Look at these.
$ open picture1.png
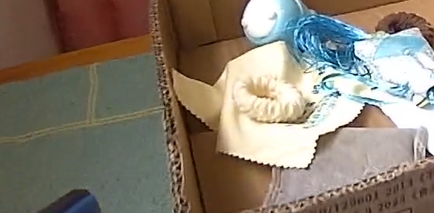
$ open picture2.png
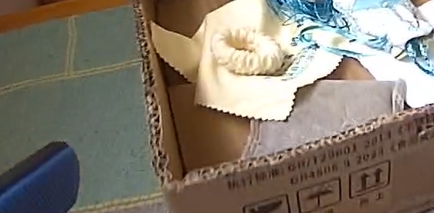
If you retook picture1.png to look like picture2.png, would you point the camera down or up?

Down

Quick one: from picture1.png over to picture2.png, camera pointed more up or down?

Down

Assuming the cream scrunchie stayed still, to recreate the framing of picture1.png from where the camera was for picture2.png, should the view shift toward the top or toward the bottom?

Toward the top

